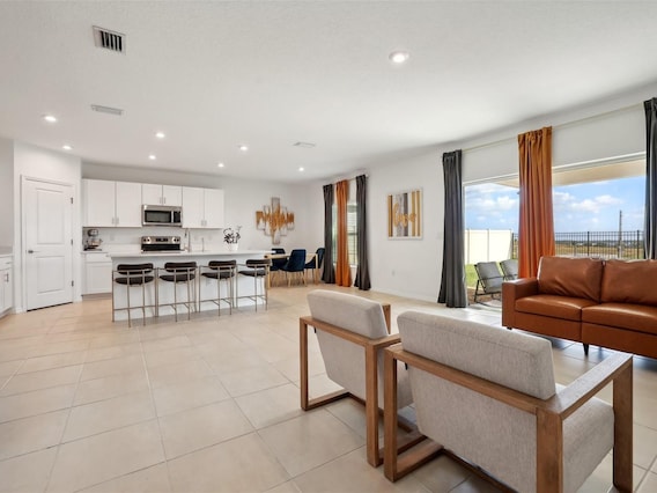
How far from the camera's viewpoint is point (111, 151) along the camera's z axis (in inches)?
234

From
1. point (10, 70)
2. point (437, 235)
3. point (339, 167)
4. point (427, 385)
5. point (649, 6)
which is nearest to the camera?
point (427, 385)

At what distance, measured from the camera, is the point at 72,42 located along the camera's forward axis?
2.67 meters

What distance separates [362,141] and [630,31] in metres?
3.33

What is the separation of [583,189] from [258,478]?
16.4 ft

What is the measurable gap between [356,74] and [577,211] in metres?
3.42

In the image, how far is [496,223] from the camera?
21.7ft

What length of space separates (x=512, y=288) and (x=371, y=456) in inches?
108

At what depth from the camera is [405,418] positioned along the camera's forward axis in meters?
2.05

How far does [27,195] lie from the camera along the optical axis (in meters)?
5.55

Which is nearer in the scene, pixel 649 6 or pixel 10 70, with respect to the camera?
pixel 649 6

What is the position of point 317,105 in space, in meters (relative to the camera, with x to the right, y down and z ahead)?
(-0.12, -1.59, 3.86)

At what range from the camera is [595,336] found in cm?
293

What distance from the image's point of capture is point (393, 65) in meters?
2.94

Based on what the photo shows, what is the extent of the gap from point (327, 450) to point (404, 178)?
5.38m

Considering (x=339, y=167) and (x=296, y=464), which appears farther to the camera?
(x=339, y=167)

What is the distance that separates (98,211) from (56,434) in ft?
19.2

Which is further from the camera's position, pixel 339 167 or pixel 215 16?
pixel 339 167

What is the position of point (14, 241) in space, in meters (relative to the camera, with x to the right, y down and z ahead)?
(-4.76, -0.08, 5.38)

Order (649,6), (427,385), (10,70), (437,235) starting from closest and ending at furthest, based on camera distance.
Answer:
(427,385) → (649,6) → (10,70) → (437,235)

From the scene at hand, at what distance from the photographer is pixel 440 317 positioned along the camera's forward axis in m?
1.36

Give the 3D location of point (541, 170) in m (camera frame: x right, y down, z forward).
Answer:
(2.69, -0.95, 4.16)

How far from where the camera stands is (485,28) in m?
2.40
